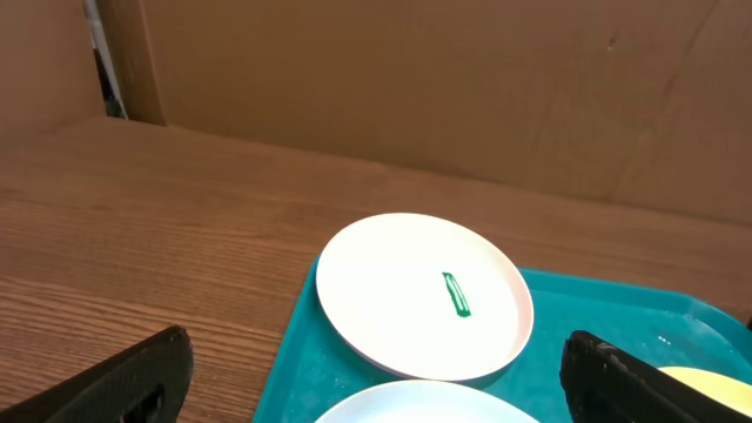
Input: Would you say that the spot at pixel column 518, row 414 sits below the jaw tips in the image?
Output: Yes.
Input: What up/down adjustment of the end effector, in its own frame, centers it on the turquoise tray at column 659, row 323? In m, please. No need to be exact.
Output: Move 0.18 m down.
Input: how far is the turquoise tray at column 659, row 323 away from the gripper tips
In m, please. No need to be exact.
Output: 0.39 m from the fingertips.
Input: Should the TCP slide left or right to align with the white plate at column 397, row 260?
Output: For the white plate at column 397, row 260, it's right.
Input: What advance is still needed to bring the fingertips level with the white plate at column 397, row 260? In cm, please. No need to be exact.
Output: 25 cm forward.
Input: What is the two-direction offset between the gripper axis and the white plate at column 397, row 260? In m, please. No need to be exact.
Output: It's 0.02 m right and 0.14 m down.
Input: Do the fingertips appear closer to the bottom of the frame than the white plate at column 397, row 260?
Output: Yes.
